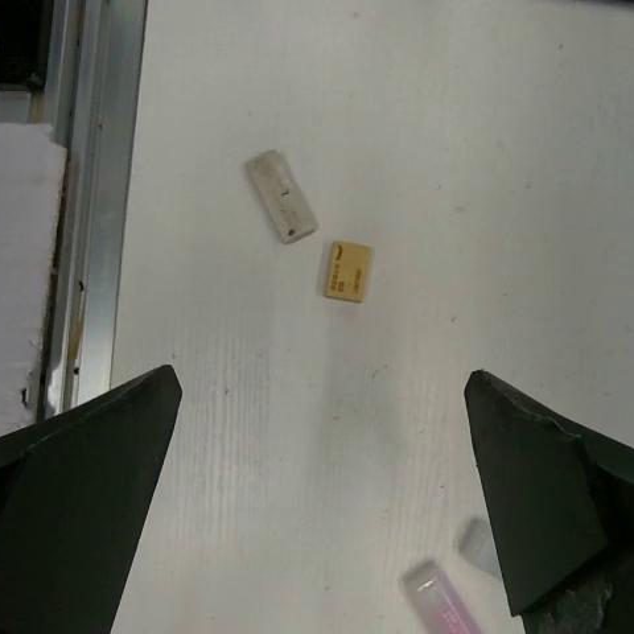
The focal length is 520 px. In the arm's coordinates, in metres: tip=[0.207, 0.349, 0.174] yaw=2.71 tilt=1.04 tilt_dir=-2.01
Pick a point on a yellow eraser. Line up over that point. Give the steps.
Yellow eraser: at (350, 258)
Going straight down, the gripper lands at: (329, 393)
Error right in the image ≈ 0.012 m
Error up in the image ≈ 0.077 m
Image right, in the arm's axes = (cos(yaw), sin(yaw)) = (cos(2.71), sin(2.71)) = (-0.908, 0.418)
Image up, in the arm's axes = (-sin(yaw), cos(yaw)) = (-0.418, -0.908)
Move = error right × image right + error up × image up = 0.012 × (-0.908, 0.418) + 0.077 × (-0.418, -0.908) = (-0.043, -0.065) m
Goal = tip + move = (0.207, 0.349) + (-0.043, -0.065) = (0.164, 0.284) m
Distance to move = √((-0.043)² + (-0.065)²) = 0.078 m
Lined up to begin with (within 0.02 m)? 0.078 ≥ 0.02, so no
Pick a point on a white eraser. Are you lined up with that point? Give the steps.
White eraser: at (280, 192)
Going straight down, the gripper lands at: (329, 393)
Error right in the image ≈ -0.029 m
Error up in the image ≈ 0.116 m
Image right, in the arm's axes = (cos(yaw), sin(yaw)) = (cos(2.71), sin(2.71)) = (-0.908, 0.418)
Image up, in the arm's axes = (-sin(yaw), cos(yaw)) = (-0.418, -0.908)
Move = error right × image right + error up × image up = -0.029 × (-0.908, 0.418) + 0.116 × (-0.418, -0.908) = (-0.022, -0.117) m
Goal = tip + move = (0.207, 0.349) + (-0.022, -0.117) = (0.185, 0.232) m
Distance to move = √((-0.022)² + (-0.117)²) = 0.119 m
Lined up (within 0.02 m)? 0.119 ≥ 0.02, so no
